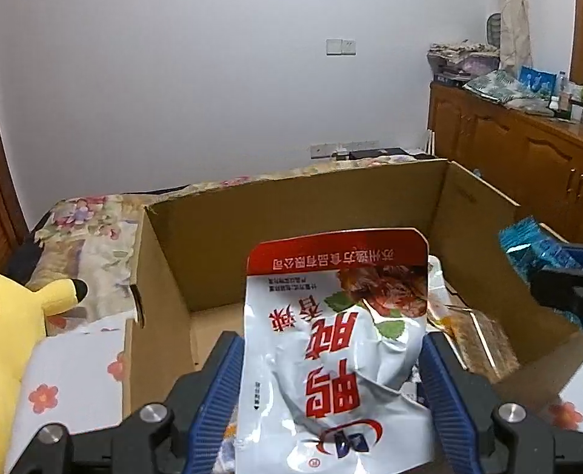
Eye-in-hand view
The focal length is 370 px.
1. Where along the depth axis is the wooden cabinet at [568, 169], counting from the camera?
~1115 mm
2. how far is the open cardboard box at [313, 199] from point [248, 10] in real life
~1597 mm
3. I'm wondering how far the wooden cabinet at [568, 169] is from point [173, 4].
~1824 mm
